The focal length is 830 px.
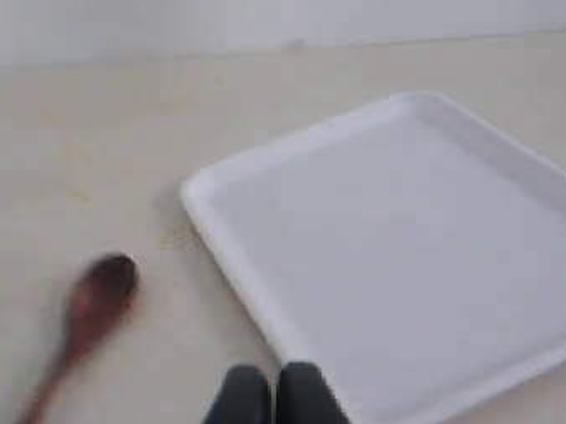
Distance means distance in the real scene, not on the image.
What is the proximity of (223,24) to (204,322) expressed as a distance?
347 millimetres

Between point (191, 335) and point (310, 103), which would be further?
point (310, 103)

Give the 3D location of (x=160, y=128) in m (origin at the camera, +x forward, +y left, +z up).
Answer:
(0.641, 0.095, 0.065)

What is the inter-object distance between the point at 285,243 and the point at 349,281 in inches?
2.20

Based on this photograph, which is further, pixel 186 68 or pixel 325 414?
pixel 186 68

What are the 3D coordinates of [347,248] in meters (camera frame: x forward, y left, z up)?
(0.466, -0.036, -0.020)

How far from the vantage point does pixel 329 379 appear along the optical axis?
1.266 feet

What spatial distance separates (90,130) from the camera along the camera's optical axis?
662 millimetres

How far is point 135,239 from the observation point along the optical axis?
520mm

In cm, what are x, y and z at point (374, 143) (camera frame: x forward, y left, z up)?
(55.5, -6.2, 4.6)

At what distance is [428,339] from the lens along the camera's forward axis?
0.396 meters

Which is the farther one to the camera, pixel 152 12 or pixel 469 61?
pixel 152 12

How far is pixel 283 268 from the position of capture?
1.512ft

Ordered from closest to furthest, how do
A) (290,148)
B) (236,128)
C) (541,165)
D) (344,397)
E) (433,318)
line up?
(344,397) < (433,318) < (541,165) < (290,148) < (236,128)

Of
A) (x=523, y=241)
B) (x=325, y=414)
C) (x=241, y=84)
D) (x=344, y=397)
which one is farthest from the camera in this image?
(x=241, y=84)

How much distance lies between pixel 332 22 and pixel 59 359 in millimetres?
380

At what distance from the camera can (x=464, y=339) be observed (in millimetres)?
392

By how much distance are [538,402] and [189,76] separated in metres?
0.450

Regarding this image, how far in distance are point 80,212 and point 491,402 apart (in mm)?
314

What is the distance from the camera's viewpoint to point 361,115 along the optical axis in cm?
57.6

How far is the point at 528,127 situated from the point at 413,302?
18.3cm

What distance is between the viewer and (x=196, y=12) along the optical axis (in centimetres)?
70.7

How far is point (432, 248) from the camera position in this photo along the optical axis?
0.451 meters
